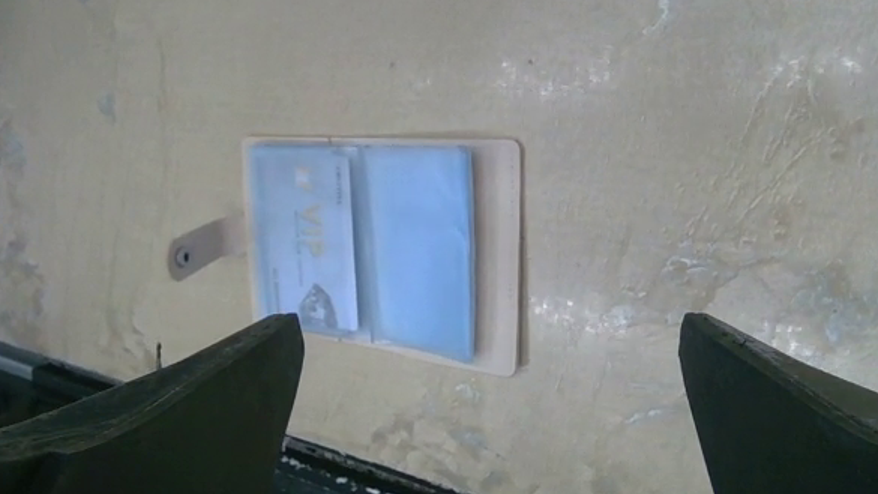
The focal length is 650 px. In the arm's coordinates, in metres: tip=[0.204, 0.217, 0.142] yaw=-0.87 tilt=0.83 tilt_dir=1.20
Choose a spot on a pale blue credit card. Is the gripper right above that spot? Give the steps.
Pale blue credit card: pixel (299, 174)
Spot straight below the gripper: (641, 255)
Offset right in the image ≈ -0.169 m
Offset up in the image ≈ 0.030 m
Image right, in the arm's axes = (cos(yaw), sin(yaw)) = (cos(-0.87), sin(-0.87)) = (0.645, -0.764)
Image up, in the arm's axes = (-sin(yaw), cos(yaw)) = (0.764, 0.645)
Move = offset right × image right + offset up × image up = -0.169 × (0.645, -0.764) + 0.030 × (0.764, 0.645) = (-0.086, 0.148) m
Target = tip + move = (0.204, 0.217) + (-0.086, 0.148) = (0.118, 0.365) m
Length of the move = √((-0.086)² + 0.148²) = 0.171 m
Lined up (within 0.02 m)? 0.171 ≥ 0.02, so no
